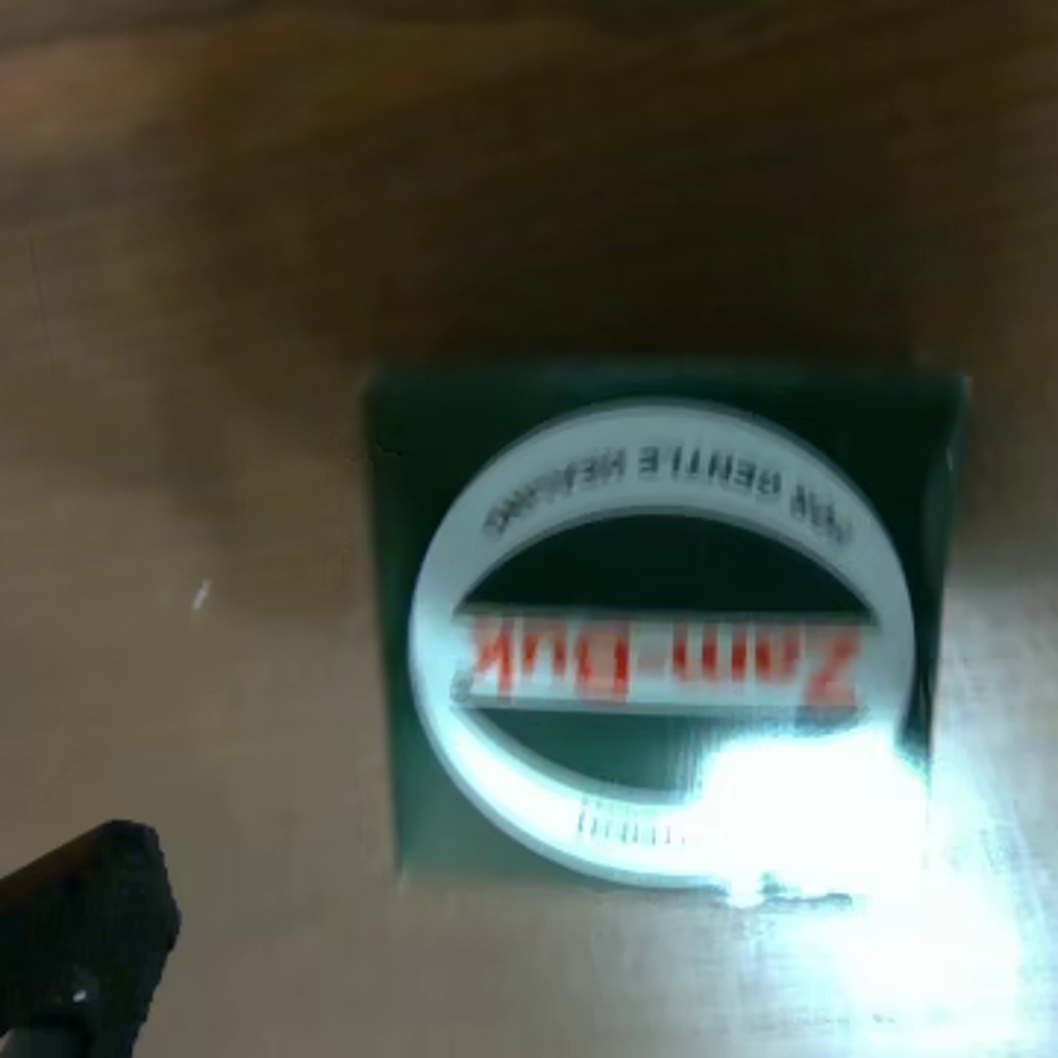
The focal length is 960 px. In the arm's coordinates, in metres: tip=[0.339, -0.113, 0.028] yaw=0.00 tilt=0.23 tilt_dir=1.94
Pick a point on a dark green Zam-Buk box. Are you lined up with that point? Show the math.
Dark green Zam-Buk box: at (665, 530)
Going straight down, the gripper lands at: (602, 788)
Gap right in the picture ~ 0.006 m
Gap up in the picture ~ 0.031 m
Picture right, in the arm's axes = (cos(yaw), sin(yaw)) = (cos(0.00), sin(0.00)) = (1.000, 0.000)
Picture up, in the arm's axes = (-sin(yaw), cos(yaw)) = (0.000, 1.000)
Move = gap right * picture right + gap up * picture up = 0.006 * (1.000, 0.000) + 0.031 * (0.000, 1.000) = (0.006, 0.031) m
Target = tip + move = (0.339, -0.113) + (0.006, 0.031) = (0.345, -0.082) m
Length of the move = sqrt(0.006**2 + 0.031**2) = 0.032 m
Lined up (within 0.02 m)? 0.032 >= 0.02, so no
